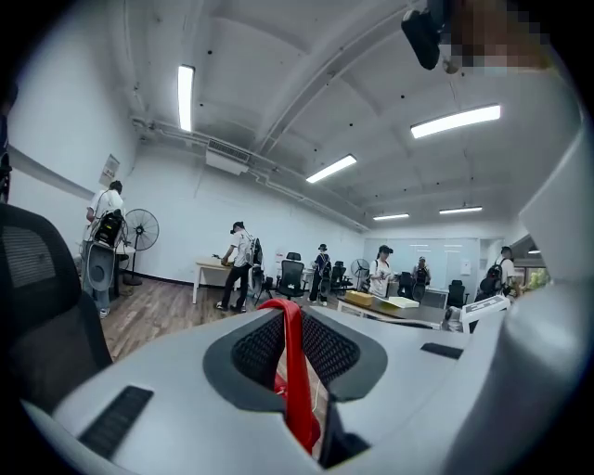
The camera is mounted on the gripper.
Operator: Say which is nearer to the lens: point (x=192, y=183) or point (x=318, y=298).
Robot: point (x=192, y=183)
Operator: Depth estimate for point (x=225, y=308), please. Measure in feet.
Robot: 7.0
Operator: Tell me: point (x=245, y=190) or point (x=338, y=219), which is nearer the camera?
Robot: point (x=245, y=190)
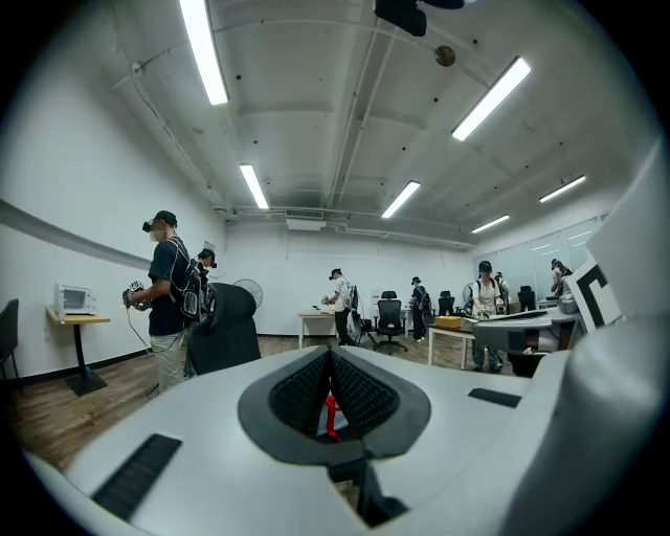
Operator: Say which is nearer to the lens: point (x=342, y=242) or point (x=385, y=162).
Robot: point (x=385, y=162)
Operator: Depth estimate for point (x=455, y=244), please. Measure in feet.
Robot: 15.7
Operator: Tell me: point (x=391, y=139) or point (x=277, y=311), which is nearer the camera?
Robot: point (x=391, y=139)
